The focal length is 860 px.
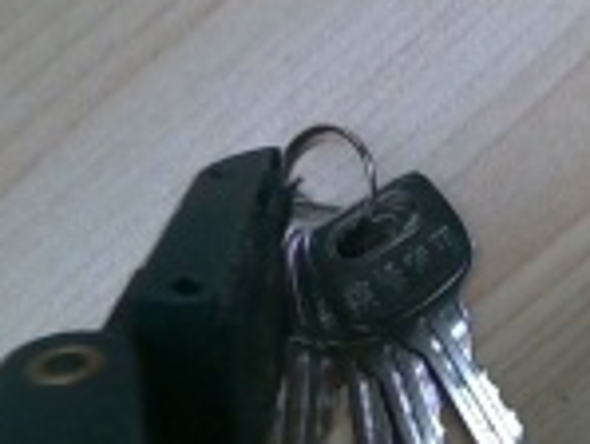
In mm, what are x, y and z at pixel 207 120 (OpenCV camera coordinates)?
(-14, -17, 146)

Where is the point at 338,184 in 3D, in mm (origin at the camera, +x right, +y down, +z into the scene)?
(7, -6, 142)

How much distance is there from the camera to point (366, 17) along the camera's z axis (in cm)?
14.3

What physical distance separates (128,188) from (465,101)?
0.058 metres

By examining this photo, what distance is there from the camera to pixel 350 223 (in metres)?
0.136

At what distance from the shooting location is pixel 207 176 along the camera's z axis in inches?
3.93

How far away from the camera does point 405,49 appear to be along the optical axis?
141mm

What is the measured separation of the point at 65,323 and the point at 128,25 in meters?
0.052

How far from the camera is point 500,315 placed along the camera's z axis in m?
0.137

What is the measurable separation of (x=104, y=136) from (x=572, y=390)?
0.288 feet

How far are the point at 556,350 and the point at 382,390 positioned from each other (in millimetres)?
28

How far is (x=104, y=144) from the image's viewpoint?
14.9 cm

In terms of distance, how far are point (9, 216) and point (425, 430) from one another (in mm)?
78

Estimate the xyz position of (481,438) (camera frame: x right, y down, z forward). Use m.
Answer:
(0.030, 0.034, 0.136)

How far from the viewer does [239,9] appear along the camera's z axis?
14.6 cm

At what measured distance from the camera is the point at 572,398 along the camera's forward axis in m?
0.135

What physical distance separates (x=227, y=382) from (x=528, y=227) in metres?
0.075

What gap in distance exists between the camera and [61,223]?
0.150 m
